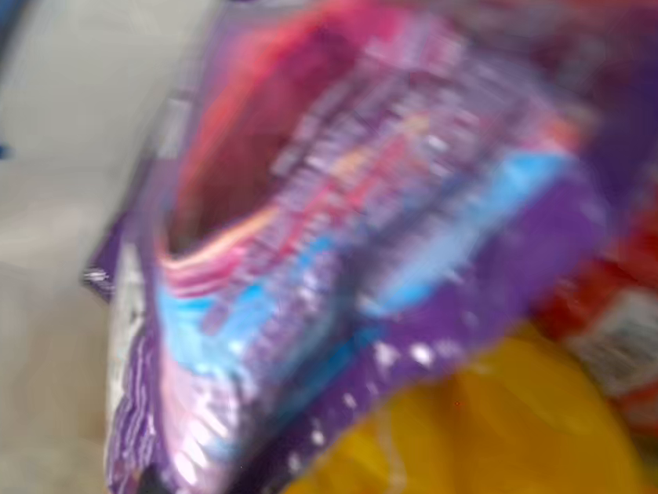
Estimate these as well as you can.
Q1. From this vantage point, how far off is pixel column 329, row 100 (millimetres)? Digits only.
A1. 66

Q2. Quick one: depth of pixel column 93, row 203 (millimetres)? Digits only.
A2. 181

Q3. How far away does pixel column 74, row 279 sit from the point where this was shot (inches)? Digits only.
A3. 7.6

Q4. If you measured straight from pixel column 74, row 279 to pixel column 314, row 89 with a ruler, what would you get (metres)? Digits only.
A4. 0.164

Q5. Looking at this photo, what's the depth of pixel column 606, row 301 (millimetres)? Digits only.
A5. 147

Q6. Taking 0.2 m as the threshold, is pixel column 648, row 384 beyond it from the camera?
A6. nope

